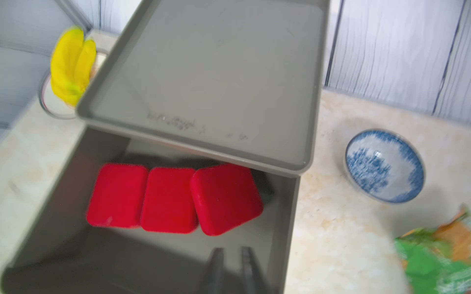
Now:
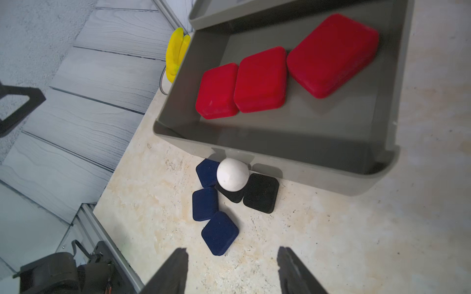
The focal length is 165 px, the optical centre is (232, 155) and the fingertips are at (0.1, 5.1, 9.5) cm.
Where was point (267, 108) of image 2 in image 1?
[176, 232]
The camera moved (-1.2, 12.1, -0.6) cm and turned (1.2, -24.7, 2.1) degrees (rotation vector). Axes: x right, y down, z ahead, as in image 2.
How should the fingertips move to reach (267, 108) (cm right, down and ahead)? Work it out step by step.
In image 1: (176, 232)
Lens distortion: small
Without the rotation = (176, 232) rotated by (-1.2, 24.7, -2.1) degrees = (252, 233)
Shift in y = 233 - 108 = 125 px
Pixels from centre = 233 - 155 = 78 px
Depth = (focal length * move down - pixels from centre * move ahead) / shift = (165 * 12.1 - 78 * (-0.6)) / 125 = (1996.5 - (-46.8)) / 125 = 2043.3 / 125 = 16.3 cm
Right of the camera: about 3.5 cm
Down from the camera: about -4.4 cm
From the fingertips = (right, down, depth) - fingertips = (3.5, -4.4, 16.3) - (0.1, 5.1, 9.5) = (3.4, -9.5, 6.8) cm
Between the fingers? no
